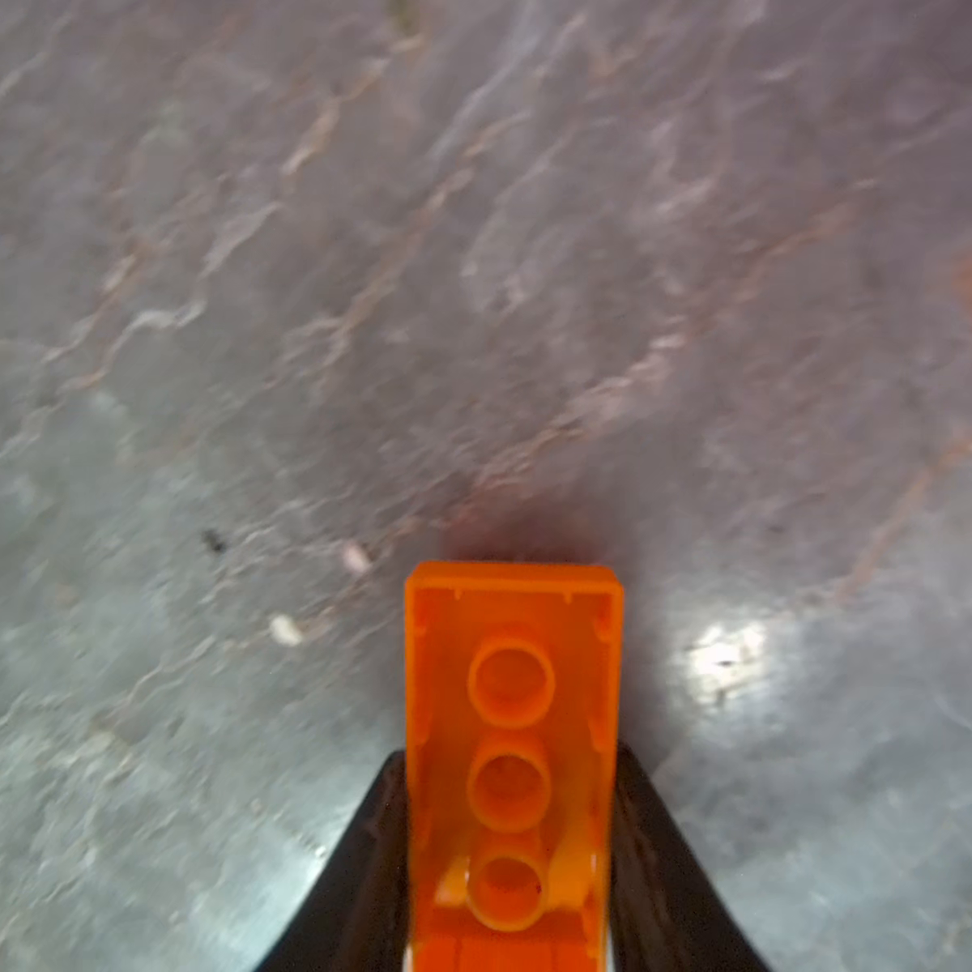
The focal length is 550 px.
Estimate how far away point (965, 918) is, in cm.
9.6
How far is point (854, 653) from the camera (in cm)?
9.2
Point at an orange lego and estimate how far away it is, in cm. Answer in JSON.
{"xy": [513, 629], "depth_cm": 7.9}
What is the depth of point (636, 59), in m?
0.084
